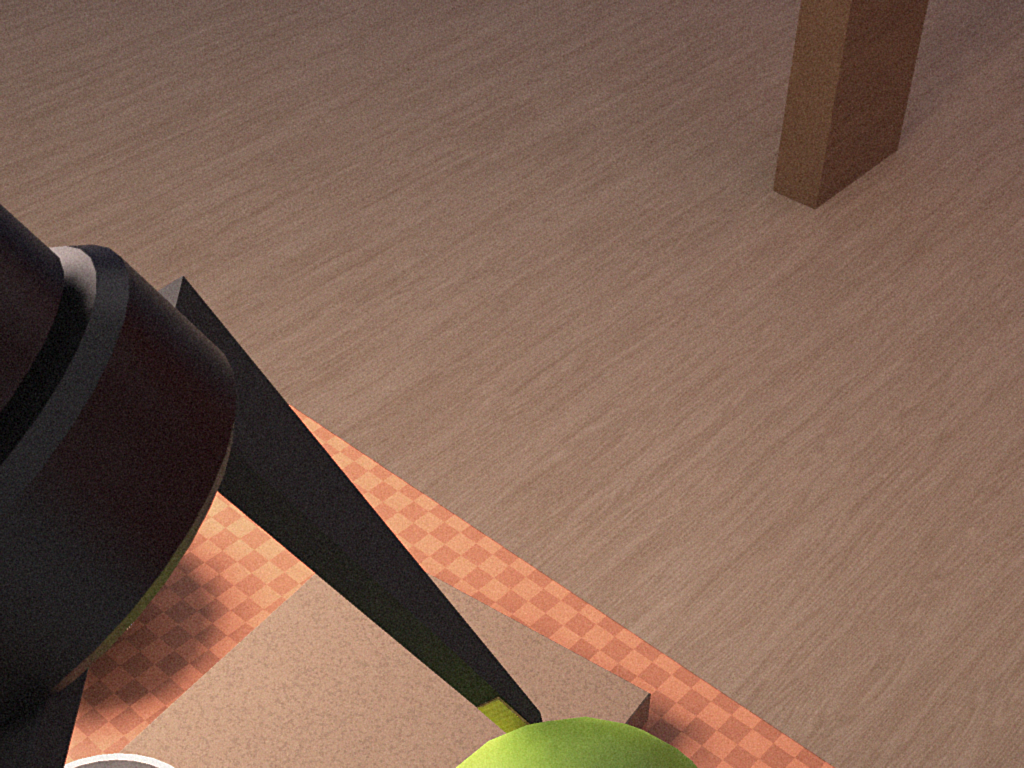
Going by depth from the camera, is the point at 984,70 the nearer one relative to the point at 316,458? Return a boolean.
Answer:
false
If I'm looking through this camera, how far away is the point at 195,305? Say it as you would aloud.
Answer:
twenty-six centimetres
The point at 451,99 — depth? Say it as you would aloud.
Answer:
three hundred nine centimetres
Which of the two, the point at 479,563 or the point at 87,142, is further from the camera?
Answer:
the point at 87,142
Please report the distance between the lens and the point at 135,169. Say it as you would aloud.
Answer:
two hundred eighty-six centimetres
Please give distance of the point at 479,563 from the point at 451,99. Say it as you would aloud.
Answer:
two hundred thirty-nine centimetres
